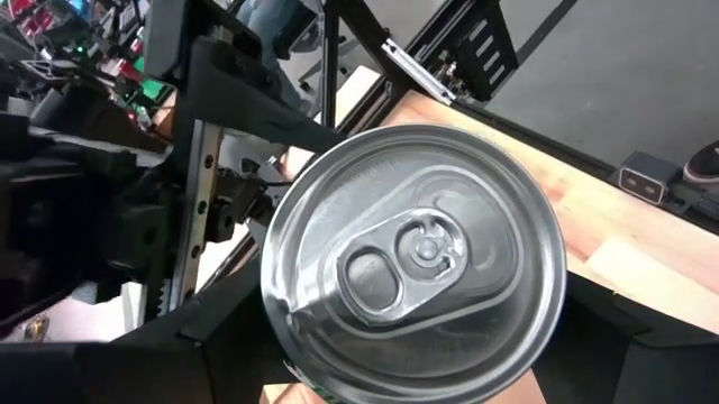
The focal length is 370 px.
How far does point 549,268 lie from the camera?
75 millimetres

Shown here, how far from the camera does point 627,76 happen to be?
127.0 cm

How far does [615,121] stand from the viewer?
122.9 cm

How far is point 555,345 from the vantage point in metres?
0.078

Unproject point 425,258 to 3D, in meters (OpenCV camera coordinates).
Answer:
(0.013, 0.011, 0.076)

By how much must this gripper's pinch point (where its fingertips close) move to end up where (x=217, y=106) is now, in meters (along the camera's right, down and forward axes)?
(-0.074, -0.063, 0.050)

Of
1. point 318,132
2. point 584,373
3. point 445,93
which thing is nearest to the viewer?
point 584,373

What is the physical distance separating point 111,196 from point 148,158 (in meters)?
0.023

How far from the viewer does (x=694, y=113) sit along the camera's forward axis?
1.111m

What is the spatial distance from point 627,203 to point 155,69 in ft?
1.417

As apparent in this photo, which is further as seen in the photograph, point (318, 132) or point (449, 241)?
point (318, 132)

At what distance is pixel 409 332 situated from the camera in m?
0.075

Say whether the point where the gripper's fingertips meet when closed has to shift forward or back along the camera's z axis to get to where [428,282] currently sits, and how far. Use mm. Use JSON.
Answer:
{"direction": "back", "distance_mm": 35}

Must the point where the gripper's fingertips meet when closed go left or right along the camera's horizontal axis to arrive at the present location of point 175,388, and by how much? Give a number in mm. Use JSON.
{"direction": "left", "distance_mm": 38}

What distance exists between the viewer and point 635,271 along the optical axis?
1.145 ft

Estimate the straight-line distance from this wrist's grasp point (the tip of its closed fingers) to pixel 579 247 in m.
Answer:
0.355

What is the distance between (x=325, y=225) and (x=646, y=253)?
39.4cm

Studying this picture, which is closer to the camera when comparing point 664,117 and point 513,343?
point 513,343

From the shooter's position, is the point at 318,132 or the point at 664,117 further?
the point at 664,117

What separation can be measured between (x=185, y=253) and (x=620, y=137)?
141.7 cm

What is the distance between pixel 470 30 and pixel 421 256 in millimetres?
580

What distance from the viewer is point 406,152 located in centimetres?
8.5

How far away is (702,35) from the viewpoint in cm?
119.4

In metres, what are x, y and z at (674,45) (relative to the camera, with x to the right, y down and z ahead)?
(1.066, -0.544, 1.228)

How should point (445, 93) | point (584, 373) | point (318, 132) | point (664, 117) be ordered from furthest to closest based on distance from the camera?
point (664, 117) > point (445, 93) > point (318, 132) > point (584, 373)

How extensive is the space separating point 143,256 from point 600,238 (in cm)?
41.0

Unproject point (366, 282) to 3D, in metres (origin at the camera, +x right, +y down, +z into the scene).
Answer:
(0.001, 0.016, 0.076)
